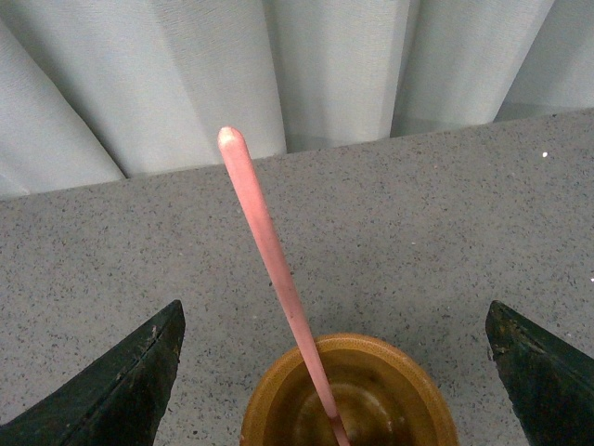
(1) Give me the depth of the surface at (x=553, y=191). Use mm.
Solution: 321 millimetres.
(2) Please tell me the depth of the surface at (x=148, y=272) as seen from the camera. Use mm.
Solution: 316 millimetres.
(3) What's the range from the camera to the surface at (x=39, y=291), in mm?
Solution: 317 millimetres.
(4) Distance of the surface at (x=139, y=125) from the lens, in mm?
Solution: 331 millimetres.
(5) What's nearer the camera in this picture, the surface at (x=413, y=280) or the surface at (x=152, y=408)?
Solution: The surface at (x=152, y=408).
